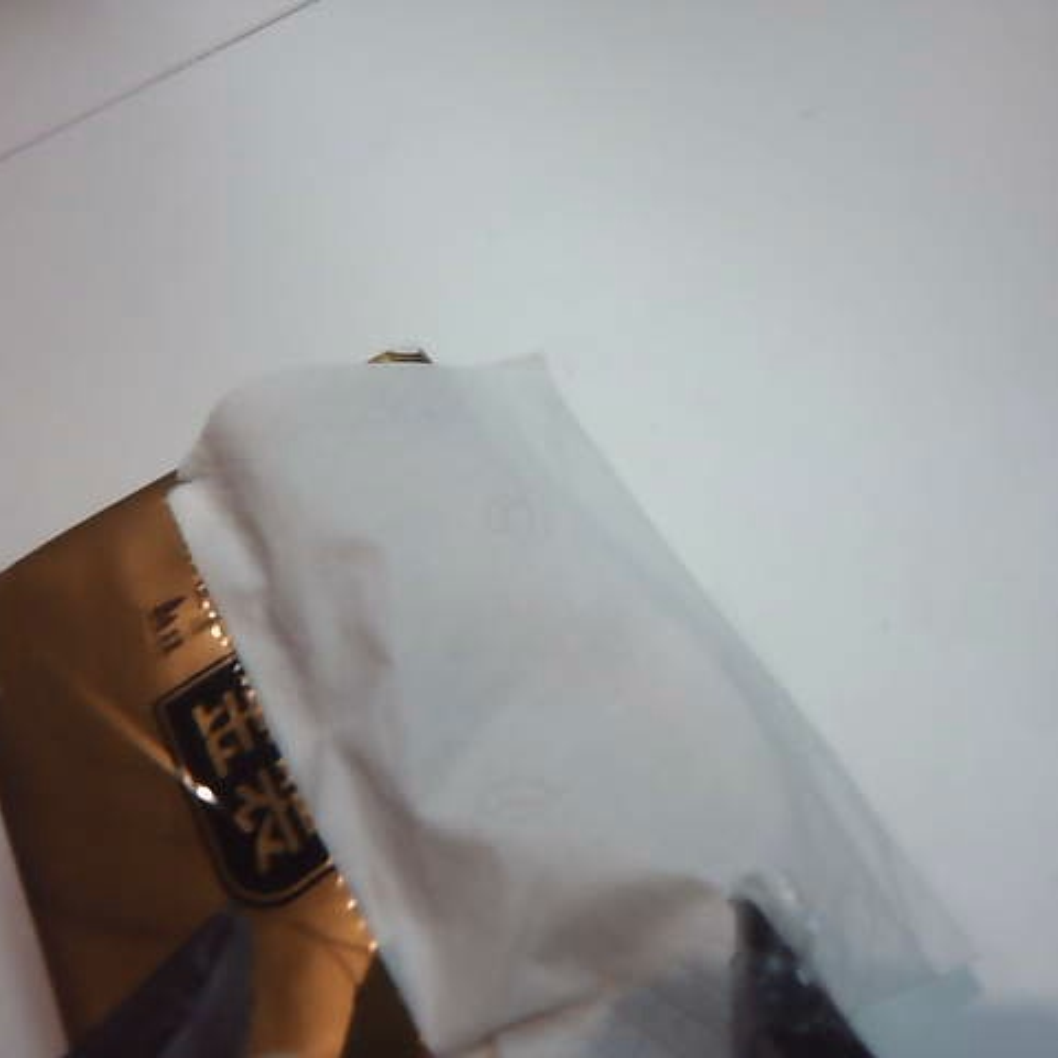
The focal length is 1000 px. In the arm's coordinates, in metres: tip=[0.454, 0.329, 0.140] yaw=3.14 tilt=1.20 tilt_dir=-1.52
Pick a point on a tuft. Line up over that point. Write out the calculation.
Tuft: pixel (516, 704)
Where the gripper would land: (549, 988)
Error right in the image ~ -0.005 m
Error up in the image ~ 0.035 m
Image right, in the arm's axes = (cos(yaw), sin(yaw)) = (cos(3.14), sin(3.14)) = (-1.000, 0.002)
Image up, in the arm's axes = (-sin(yaw), cos(yaw)) = (-0.002, -1.000)
Move = error right * image right + error up * image up = -0.005 * (-1.000, 0.002) + 0.035 * (-0.002, -1.000) = (0.005, -0.035) m
New position = tip + move = (0.454, 0.329) + (0.005, -0.035) = (0.459, 0.294) m
Distance to move = sqrt(0.005**2 + (-0.035)**2) = 0.035 m
Lined up to begin with (within 0.02 m)? 0.035 >= 0.02, so no
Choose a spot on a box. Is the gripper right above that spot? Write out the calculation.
Box: pixel (95, 772)
Where the gripper would land: (549, 988)
Error right in the image ~ -0.069 m
Error up in the image ~ 0.031 m
Image right, in the arm's axes = (cos(yaw), sin(yaw)) = (cos(3.14), sin(3.14)) = (-1.000, 0.002)
Image up, in the arm's axes = (-sin(yaw), cos(yaw)) = (-0.002, -1.000)
Move = error right * image right + error up * image up = -0.069 * (-1.000, 0.002) + 0.031 * (-0.002, -1.000) = (0.069, -0.031) m
New position = tip + move = (0.454, 0.329) + (0.069, -0.031) = (0.523, 0.298) m
Distance to move = sqrt(0.069**2 + (-0.031)**2) = 0.076 m
Lined up (within 0.02 m)? 0.076 >= 0.02, so no
